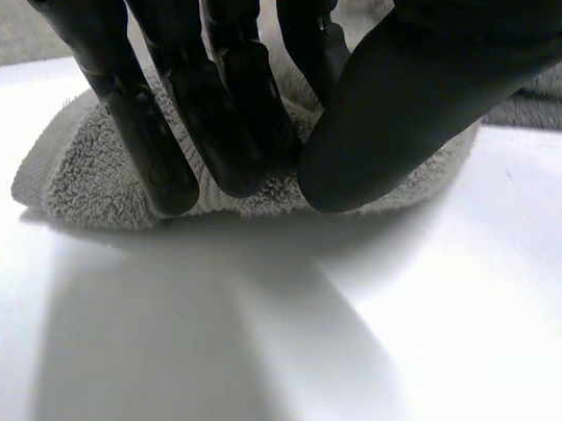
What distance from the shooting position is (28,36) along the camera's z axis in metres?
0.558

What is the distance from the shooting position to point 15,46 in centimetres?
55.7

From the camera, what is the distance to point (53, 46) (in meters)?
0.574

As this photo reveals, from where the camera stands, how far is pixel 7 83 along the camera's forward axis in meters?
0.490

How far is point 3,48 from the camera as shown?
553 millimetres
